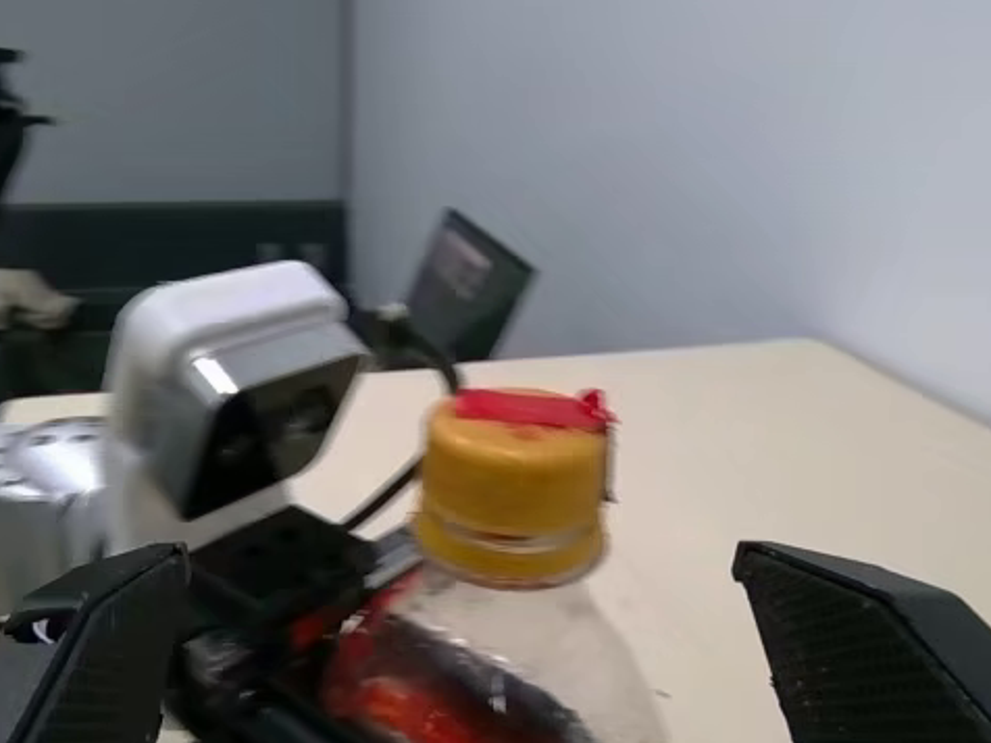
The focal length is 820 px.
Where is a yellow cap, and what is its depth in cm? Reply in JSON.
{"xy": [511, 490], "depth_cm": 12.1}
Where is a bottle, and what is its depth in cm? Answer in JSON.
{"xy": [494, 671], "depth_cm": 13.5}
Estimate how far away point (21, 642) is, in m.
0.074
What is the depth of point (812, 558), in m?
0.092
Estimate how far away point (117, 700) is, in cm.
8.0
